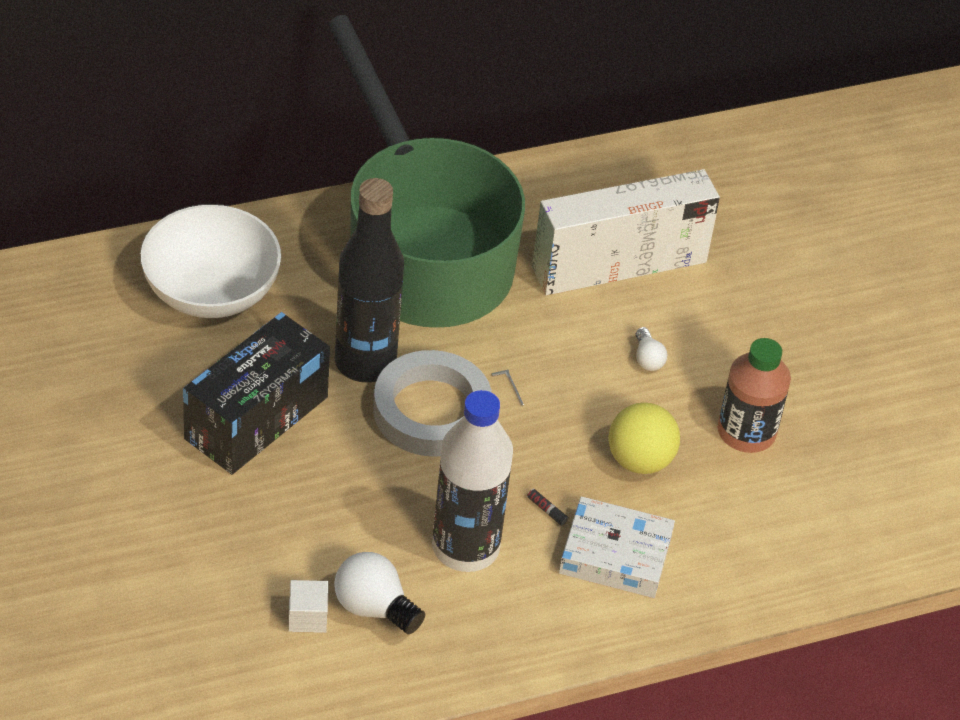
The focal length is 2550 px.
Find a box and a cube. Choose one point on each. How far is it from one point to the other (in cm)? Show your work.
Box: pixel (617, 547), depth ≈ 230.0 cm
Cube: pixel (308, 606), depth ≈ 222.3 cm
Difference in the image plane ≈ 27.7 cm
Depth difference = 230.0 - 222.3 = 7.7 cm
Total distance = √(difference in the image plane² + depth difference²) = √(27.7² + 7.7²) = 28.8 cm
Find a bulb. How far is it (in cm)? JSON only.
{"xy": [650, 351], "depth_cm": 245.6}
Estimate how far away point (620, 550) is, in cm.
229.8
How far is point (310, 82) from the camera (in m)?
2.76
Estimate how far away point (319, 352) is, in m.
2.36
